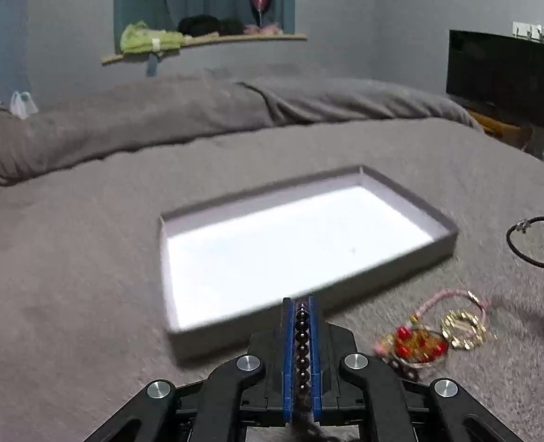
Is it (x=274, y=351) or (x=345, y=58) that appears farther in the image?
(x=345, y=58)

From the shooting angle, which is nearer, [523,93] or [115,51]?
[523,93]

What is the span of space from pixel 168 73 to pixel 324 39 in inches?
50.97

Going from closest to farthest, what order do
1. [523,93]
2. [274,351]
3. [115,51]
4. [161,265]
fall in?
[274,351] → [161,265] → [523,93] → [115,51]

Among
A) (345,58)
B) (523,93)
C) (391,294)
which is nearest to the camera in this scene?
(391,294)

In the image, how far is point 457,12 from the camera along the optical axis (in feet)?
4.142

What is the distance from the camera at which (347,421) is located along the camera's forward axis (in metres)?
0.058

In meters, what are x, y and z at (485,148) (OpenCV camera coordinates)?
(0.550, -0.201, 0.591)

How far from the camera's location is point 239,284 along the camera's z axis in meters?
0.277

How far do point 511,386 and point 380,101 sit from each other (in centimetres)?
83.6

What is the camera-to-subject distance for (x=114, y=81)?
1.776 m

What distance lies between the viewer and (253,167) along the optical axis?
1.718ft

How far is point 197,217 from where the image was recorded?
1.168ft

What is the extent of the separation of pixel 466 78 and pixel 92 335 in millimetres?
1919

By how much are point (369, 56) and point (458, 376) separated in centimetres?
275.2

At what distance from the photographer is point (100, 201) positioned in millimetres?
462

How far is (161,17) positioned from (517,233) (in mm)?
2931

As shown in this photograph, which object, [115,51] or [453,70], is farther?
[115,51]

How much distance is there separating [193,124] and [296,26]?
1.897 metres

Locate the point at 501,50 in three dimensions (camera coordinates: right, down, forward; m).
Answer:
(1.158, -0.931, 0.962)

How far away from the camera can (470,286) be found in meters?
0.229

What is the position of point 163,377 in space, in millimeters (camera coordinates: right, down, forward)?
(-88, 120, 192)

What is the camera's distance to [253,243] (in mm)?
330
